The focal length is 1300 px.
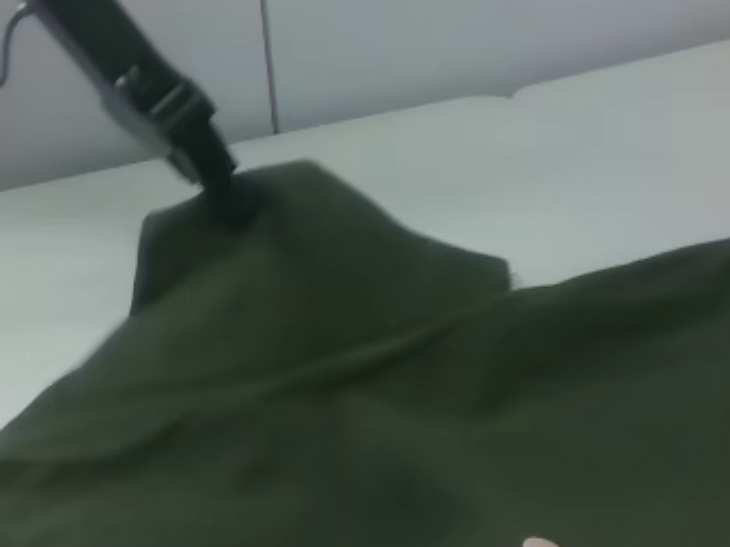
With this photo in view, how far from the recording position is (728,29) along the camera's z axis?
3.211 ft

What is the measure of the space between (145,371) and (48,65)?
12.83 inches

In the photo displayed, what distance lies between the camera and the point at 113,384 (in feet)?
1.763

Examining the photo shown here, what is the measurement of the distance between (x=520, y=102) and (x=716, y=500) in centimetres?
47.9

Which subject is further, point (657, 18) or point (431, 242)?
point (657, 18)

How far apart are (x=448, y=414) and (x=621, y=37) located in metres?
0.519

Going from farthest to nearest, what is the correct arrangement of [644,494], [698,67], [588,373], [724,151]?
[698,67], [724,151], [588,373], [644,494]

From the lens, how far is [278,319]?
562mm

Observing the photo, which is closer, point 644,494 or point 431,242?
point 644,494

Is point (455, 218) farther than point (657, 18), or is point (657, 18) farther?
point (657, 18)

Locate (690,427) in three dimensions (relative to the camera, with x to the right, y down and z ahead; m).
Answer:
(0.118, 0.056, 0.487)

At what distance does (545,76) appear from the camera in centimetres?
93.5

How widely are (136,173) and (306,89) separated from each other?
13.4 centimetres

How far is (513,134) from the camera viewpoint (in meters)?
0.822

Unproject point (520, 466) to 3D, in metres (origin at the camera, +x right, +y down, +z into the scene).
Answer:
(0.055, 0.068, 0.467)

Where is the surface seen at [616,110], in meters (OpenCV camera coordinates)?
(0.159, -0.103, 0.846)

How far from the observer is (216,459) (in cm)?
48.3

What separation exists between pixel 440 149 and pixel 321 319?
0.269 m

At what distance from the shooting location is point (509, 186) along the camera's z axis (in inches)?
29.04

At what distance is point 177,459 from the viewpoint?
1.588 ft

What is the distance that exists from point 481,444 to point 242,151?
0.396 metres

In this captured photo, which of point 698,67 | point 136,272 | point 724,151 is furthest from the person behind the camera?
point 698,67

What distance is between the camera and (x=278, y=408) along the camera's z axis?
1.679 ft
